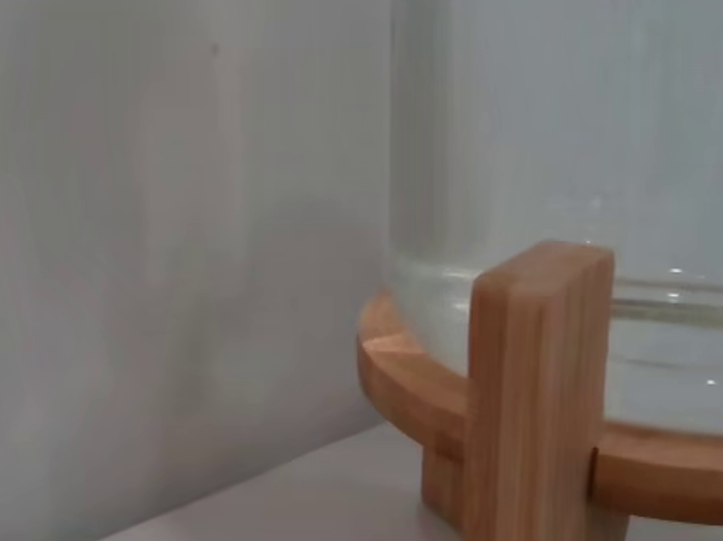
By my estimate, the stand leg located at [534, 498] is 19 centimetres from the camera.
Comparing the spot at [694, 352] and the spot at [102, 336], the more distant object is the spot at [102, 336].
The straight-line distance between the stand leg located at [534, 498] and the spot at [584, 467] is 2 centimetres.
In camera coordinates, the spot at [306, 279] has a depth of 43 centimetres.
Between the spot at [584, 467] and the spot at [347, 102], the lens is nearest to the spot at [584, 467].
Comparing how far the spot at [516, 305] and the spot at [397, 453] are from the camera, the nearer is the spot at [516, 305].
